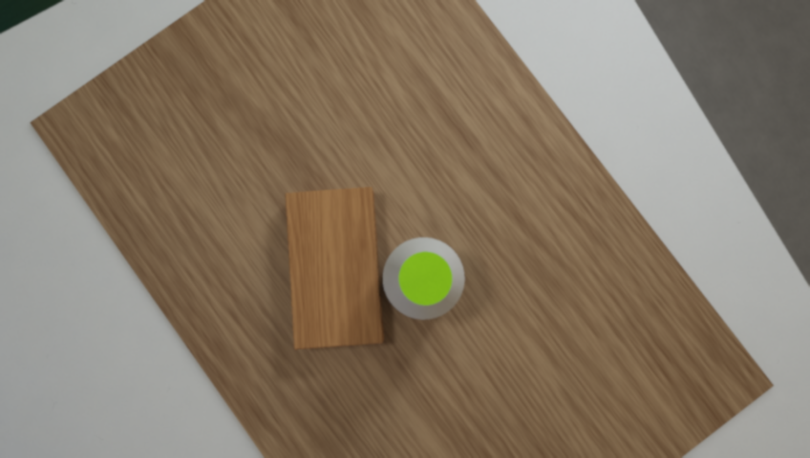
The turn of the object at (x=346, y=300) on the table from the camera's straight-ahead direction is 4°.
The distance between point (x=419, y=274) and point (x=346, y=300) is 0.10 meters.
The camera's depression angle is 85°.
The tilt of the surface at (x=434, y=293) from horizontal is 0°.
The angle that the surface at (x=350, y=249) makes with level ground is 0°.
